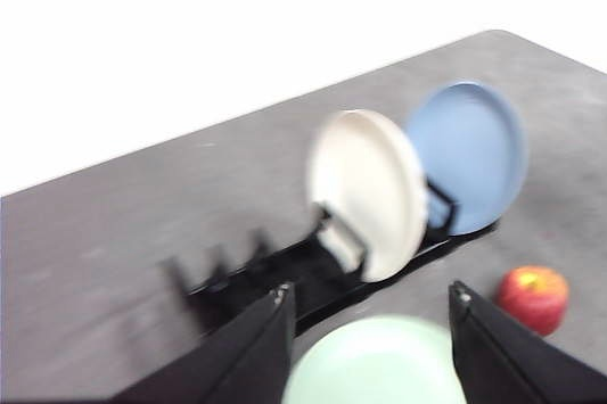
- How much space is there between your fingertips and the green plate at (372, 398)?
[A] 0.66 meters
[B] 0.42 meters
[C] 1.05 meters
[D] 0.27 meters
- B
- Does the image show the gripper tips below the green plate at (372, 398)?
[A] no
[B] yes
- A
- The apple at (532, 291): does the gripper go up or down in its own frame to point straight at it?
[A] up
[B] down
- B
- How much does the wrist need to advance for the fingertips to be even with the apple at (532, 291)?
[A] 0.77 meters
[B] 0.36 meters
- B
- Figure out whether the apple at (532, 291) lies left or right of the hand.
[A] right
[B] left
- A
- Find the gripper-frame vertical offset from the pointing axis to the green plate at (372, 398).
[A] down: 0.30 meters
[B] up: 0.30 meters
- A
